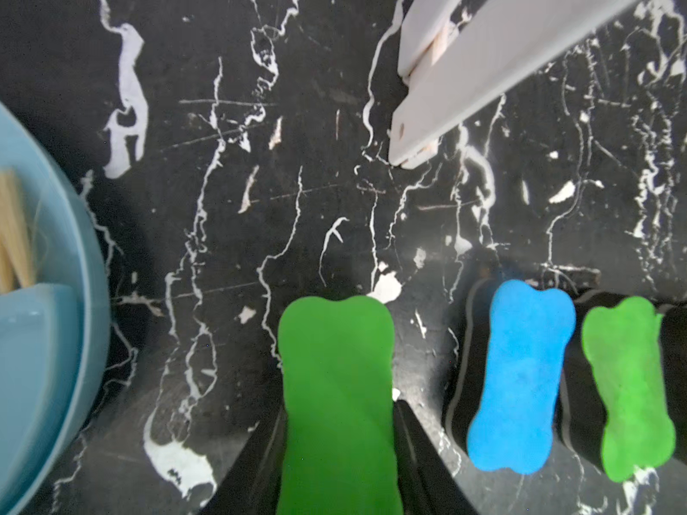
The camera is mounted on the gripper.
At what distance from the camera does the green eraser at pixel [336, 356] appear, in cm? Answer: ~9.0 cm.
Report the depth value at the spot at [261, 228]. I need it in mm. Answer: ~113 mm.
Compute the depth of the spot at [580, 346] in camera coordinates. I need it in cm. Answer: ~12.1 cm.
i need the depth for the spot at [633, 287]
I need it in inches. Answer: ~5.7 in.
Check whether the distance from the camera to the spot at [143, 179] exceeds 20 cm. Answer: No.
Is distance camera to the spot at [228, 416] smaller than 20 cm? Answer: Yes.
